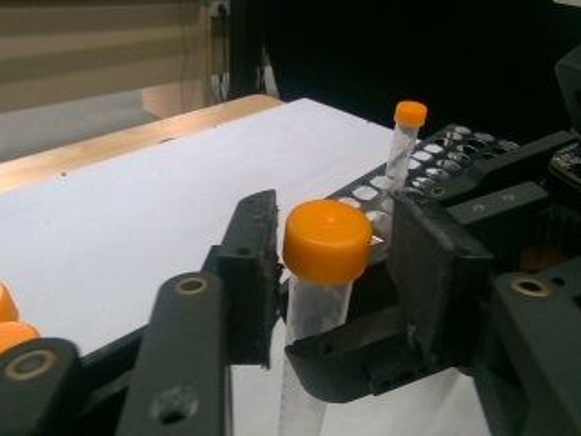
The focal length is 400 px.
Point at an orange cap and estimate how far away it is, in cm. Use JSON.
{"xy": [327, 237], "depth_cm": 9.0}
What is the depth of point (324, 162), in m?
0.477
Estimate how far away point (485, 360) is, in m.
0.072
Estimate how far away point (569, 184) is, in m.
0.124
